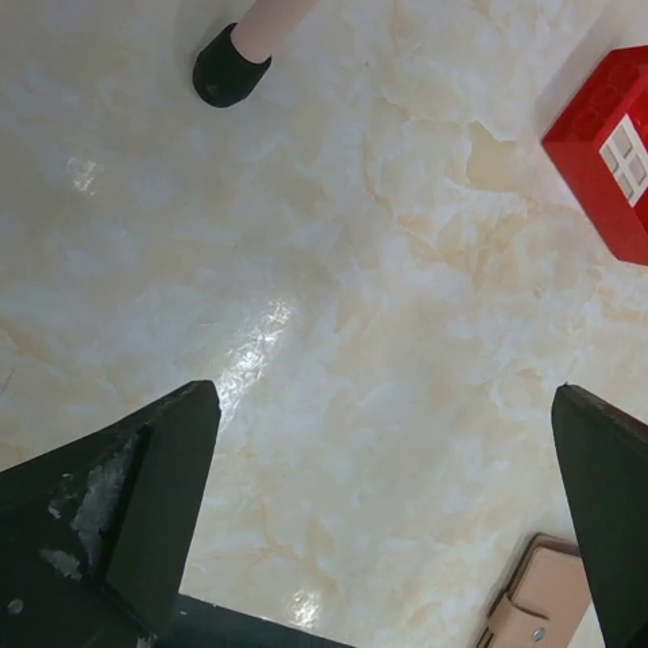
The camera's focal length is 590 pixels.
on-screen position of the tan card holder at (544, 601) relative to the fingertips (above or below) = below
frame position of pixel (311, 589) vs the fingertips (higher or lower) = lower
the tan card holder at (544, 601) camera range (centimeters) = 37
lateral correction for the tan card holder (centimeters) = 10 right
